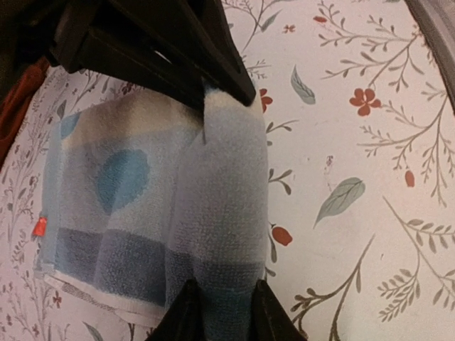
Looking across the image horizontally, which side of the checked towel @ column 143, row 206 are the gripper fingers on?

right

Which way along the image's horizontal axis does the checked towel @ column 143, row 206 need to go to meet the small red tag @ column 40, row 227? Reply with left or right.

left

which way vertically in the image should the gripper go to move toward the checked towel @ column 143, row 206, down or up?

up

